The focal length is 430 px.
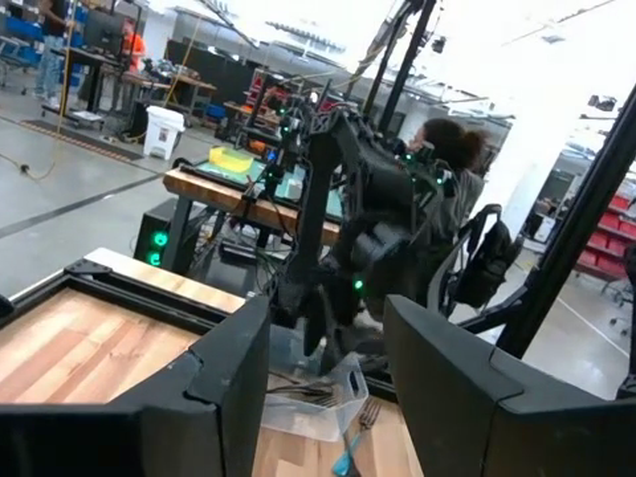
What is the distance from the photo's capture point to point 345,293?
1.747 feet

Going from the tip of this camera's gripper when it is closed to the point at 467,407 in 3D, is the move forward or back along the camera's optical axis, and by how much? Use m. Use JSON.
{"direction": "back", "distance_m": 0.042}

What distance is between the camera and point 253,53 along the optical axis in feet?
17.334

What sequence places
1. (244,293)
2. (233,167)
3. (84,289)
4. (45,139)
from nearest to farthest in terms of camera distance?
(84,289) < (233,167) < (244,293) < (45,139)

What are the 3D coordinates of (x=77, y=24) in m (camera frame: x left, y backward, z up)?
(2.834, -4.857, 2.523)

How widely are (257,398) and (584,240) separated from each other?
68.3 centimetres

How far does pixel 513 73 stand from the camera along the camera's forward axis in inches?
192.70

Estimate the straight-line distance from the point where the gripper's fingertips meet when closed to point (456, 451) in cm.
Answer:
4.5

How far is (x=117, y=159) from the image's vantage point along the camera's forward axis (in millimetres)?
4932

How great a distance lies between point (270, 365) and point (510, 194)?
491.3 centimetres

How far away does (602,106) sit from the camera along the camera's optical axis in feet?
15.490

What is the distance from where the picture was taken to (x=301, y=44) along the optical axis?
515.2 cm

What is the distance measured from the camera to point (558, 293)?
2.184ft

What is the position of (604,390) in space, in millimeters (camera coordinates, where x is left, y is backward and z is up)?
(-2173, -3356, -1153)

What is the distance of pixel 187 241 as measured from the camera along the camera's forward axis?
2142 millimetres

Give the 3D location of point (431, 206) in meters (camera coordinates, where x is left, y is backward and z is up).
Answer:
(-0.132, -0.512, 0.038)

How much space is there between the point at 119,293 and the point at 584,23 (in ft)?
17.609

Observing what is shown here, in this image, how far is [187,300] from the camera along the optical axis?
774 millimetres

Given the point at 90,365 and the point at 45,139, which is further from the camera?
the point at 45,139

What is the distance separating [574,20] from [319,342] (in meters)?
5.281

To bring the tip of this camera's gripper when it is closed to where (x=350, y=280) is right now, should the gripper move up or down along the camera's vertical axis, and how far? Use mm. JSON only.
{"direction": "down", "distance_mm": 31}

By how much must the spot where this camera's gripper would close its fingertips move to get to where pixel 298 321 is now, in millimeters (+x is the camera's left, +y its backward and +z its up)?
(36, -608, -119)

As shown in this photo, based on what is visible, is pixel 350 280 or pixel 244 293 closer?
pixel 350 280

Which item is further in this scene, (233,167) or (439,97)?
(439,97)

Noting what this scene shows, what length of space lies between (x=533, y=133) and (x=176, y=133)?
161.48 inches

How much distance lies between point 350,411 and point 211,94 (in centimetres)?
540.2

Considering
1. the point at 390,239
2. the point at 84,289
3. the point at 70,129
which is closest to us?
the point at 390,239
